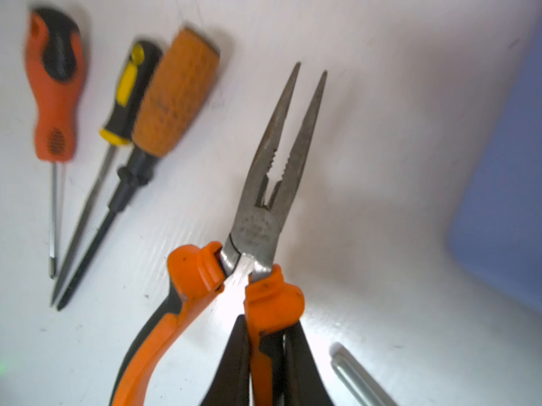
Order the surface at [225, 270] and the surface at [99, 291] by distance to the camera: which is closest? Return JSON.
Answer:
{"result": "surface at [225, 270]"}
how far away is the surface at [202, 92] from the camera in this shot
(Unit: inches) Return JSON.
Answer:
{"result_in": 4.9}
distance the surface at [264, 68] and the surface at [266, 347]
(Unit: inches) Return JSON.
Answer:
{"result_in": 5.0}
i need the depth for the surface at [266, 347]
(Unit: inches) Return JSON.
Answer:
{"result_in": 2.8}
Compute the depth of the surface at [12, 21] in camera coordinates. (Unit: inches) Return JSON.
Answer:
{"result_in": 5.9}
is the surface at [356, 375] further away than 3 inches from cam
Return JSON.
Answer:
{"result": true}
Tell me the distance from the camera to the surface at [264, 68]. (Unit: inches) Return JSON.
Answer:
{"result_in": 5.1}
